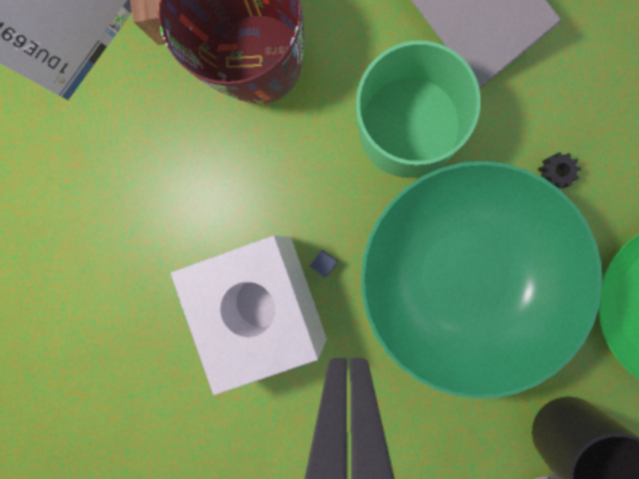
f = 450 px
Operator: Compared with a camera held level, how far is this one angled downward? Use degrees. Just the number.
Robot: 83
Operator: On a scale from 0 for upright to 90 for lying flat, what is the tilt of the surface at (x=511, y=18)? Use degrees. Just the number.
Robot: 63
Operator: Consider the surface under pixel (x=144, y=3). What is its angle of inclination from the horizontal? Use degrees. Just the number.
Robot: 0
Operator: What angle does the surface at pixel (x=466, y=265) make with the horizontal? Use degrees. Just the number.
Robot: 0
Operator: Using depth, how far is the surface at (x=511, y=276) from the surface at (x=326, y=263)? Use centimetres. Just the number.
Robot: 17.3
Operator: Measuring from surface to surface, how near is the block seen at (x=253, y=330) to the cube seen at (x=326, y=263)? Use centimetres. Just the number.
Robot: 1.0
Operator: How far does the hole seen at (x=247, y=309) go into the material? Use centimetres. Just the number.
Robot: 4.4
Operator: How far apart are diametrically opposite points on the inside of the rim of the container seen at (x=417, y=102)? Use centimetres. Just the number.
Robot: 9.1
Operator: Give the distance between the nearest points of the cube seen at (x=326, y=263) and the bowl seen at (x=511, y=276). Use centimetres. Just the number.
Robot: 3.8
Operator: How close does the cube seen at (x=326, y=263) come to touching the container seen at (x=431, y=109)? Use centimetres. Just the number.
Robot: 9.5
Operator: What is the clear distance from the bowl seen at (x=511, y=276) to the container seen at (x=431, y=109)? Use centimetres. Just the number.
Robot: 0.4
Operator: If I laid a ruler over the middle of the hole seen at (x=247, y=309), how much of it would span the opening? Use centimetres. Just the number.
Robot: 4.5
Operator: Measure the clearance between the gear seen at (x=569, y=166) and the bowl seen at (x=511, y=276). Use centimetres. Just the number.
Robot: 3.0
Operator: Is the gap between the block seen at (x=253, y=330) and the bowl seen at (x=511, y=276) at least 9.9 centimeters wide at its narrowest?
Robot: no
